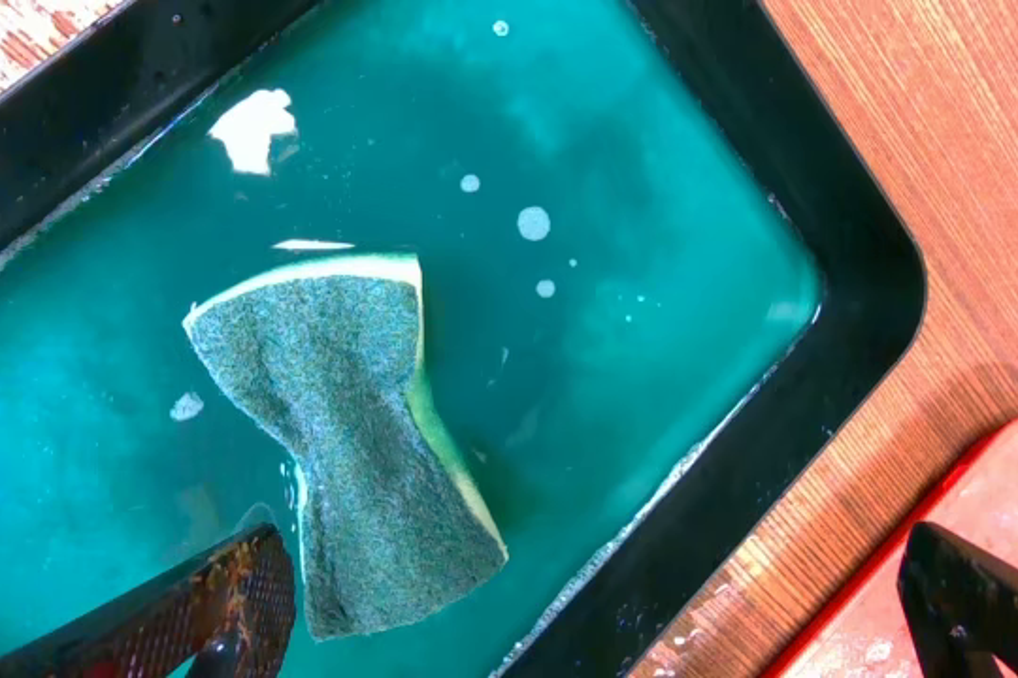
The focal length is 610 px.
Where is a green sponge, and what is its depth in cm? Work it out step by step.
Pixel: (308, 336)
Opposite edges: (290, 269), (433, 613)
Size in the image = √((433 − 290)² + (613 − 269)²) = 373 px
True size ≈ 9.2 cm
Depth = focal length × true size / size in the image = 610 × 9.2 / 373 = 15.0 cm
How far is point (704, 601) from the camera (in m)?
0.220
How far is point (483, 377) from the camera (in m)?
0.183
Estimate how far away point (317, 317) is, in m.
0.142
